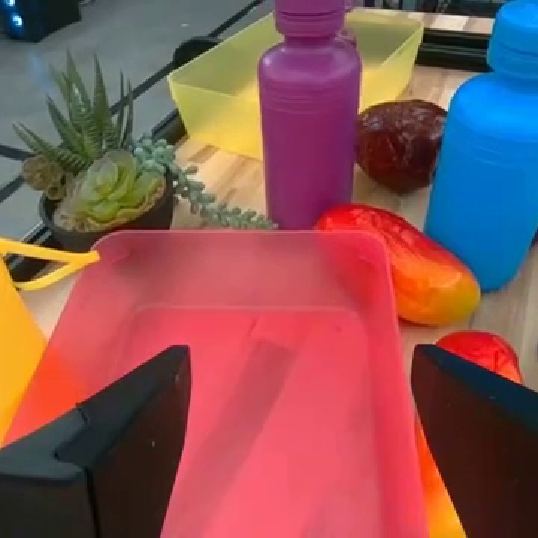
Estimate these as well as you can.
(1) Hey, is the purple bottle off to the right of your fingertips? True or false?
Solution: True.
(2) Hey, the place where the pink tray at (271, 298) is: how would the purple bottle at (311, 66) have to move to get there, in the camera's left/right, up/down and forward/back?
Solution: Left: 2.6 cm; down: 15.2 cm; forward: 3.2 cm.
